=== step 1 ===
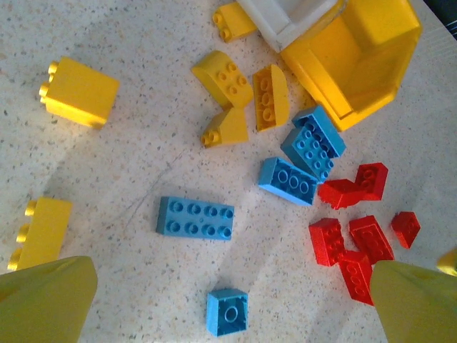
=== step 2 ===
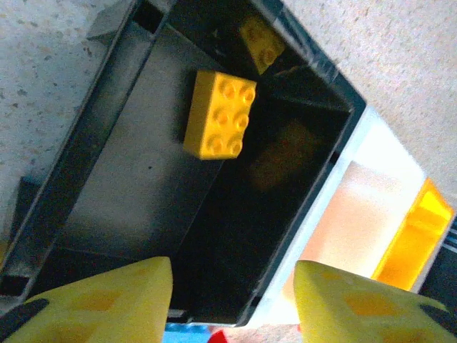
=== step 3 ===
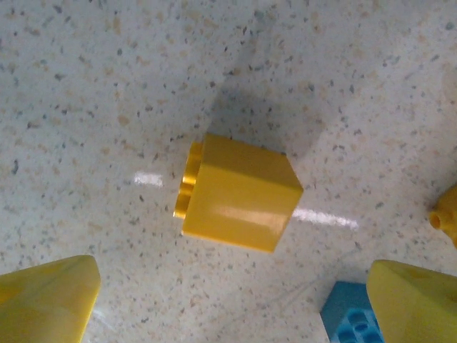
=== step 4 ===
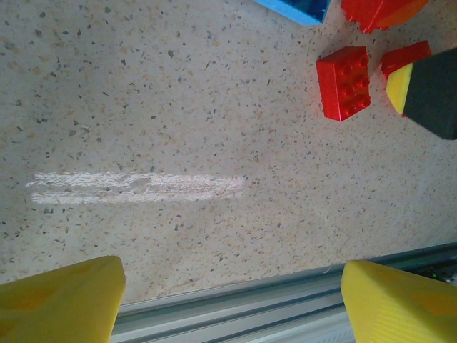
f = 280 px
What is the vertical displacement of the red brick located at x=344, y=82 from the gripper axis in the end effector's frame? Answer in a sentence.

Offset is 38mm up.

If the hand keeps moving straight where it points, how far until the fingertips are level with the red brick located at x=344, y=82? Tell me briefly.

Around 147mm forward.

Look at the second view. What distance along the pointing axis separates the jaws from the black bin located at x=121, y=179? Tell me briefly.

Something like 78mm.

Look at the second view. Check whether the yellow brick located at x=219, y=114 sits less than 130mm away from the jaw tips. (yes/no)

Yes.

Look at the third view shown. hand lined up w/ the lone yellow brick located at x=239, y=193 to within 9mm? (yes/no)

No.

